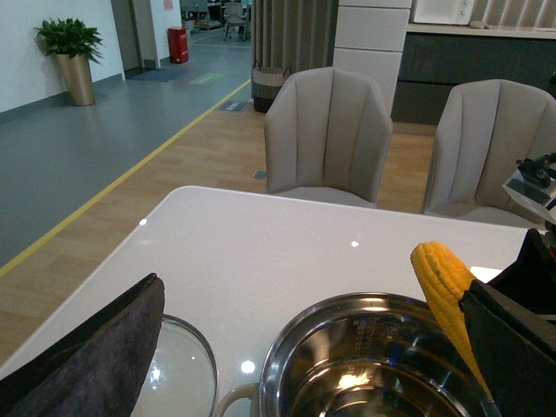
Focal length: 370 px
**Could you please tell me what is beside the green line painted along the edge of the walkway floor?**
The line is yellow, not green.

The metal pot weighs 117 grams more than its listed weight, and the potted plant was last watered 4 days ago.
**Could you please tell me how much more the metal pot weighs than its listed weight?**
The metal pot weighs 117 grams more than its listed weight.

**Compute the norm of the vector from pixel (x=350, y=186) to pixel (x=10, y=278). In centimetres, please. Just the number.**
163.9

**In this picture, how far from the camera is pixel (x=235, y=228) (centimetres)? Just the number.**
76.2

**Identify the one closer to the camera: pixel (x=384, y=283) or pixel (x=383, y=374).**
pixel (x=383, y=374)

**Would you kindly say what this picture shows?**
It shows a white table with a metal pot, a clear lid and a long orange-yellow object, in an indoor room with chairs and a potted plant.

**Estimate the distance between the camera and the silver-grey module at (x=539, y=190). In centimetres, please. Just the number.**
24.2

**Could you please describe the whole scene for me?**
A shiny metal pot and a round, clear lid are on a white table, with dark gripper parts at the lower edges and a long orange-yellow object by the pot. Two light-coloured upholstered chairs stand behind the table. Further back are a wood-look floor, a grey walkway with a yellow line, and a potted plant.

